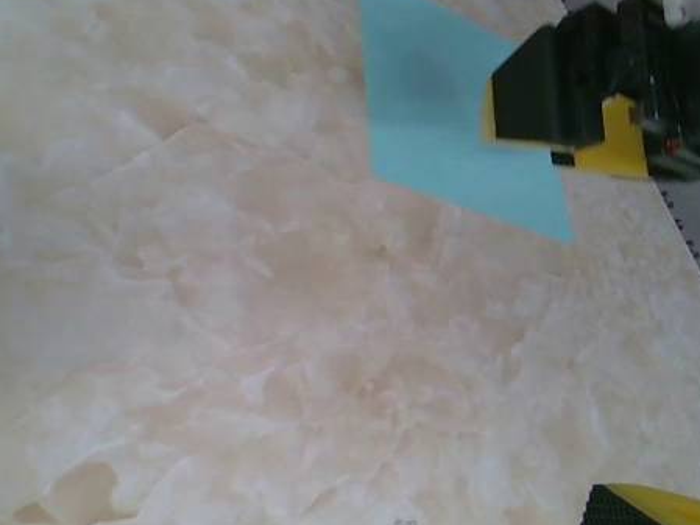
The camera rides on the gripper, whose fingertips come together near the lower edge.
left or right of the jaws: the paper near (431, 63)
right

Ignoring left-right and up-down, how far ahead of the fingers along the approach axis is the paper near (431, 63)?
0.432 metres

